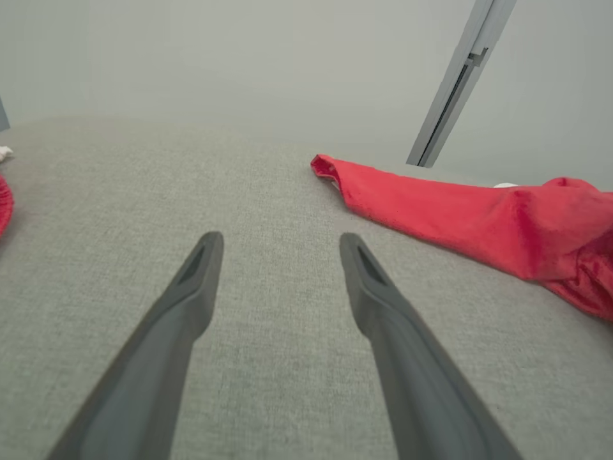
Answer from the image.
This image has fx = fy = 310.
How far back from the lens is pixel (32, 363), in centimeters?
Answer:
13.9 centimeters
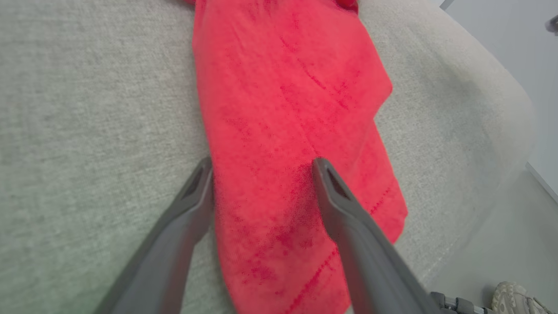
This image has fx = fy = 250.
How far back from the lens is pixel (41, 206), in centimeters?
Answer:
7.4 centimeters
